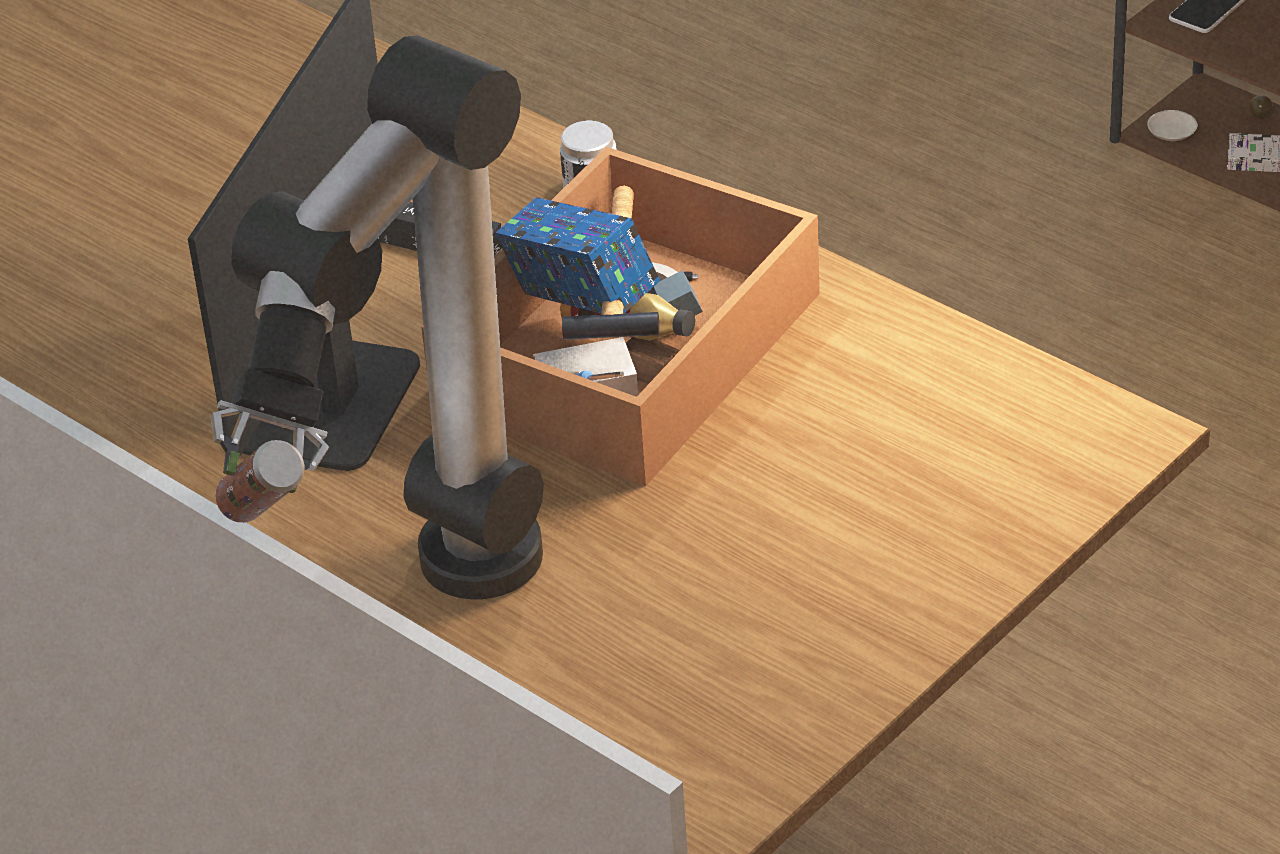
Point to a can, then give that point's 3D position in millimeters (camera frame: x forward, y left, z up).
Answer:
[260,481], at (3261, 372, -53)

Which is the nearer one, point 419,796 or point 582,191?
point 419,796

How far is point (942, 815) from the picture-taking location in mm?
4547

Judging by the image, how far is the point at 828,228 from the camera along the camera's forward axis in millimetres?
5560

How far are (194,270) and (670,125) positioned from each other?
238.5 centimetres

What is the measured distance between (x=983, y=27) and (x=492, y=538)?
262.8 cm

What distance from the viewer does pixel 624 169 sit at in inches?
161.24

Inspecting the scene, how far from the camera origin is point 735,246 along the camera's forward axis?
13.349ft

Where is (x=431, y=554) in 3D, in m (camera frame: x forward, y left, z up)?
(3.687, 0.231, -0.141)

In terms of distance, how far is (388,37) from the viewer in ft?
19.90

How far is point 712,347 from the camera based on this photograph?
384.1 cm

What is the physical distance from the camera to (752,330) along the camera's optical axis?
3921mm

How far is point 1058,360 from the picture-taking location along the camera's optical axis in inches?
154.90

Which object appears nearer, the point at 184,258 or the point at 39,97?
the point at 184,258

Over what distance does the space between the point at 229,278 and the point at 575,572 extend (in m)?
0.50

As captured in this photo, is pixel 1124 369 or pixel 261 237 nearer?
pixel 261 237

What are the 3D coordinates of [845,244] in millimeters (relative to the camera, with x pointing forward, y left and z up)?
(5524, -341, 303)

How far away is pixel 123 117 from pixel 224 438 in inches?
47.65
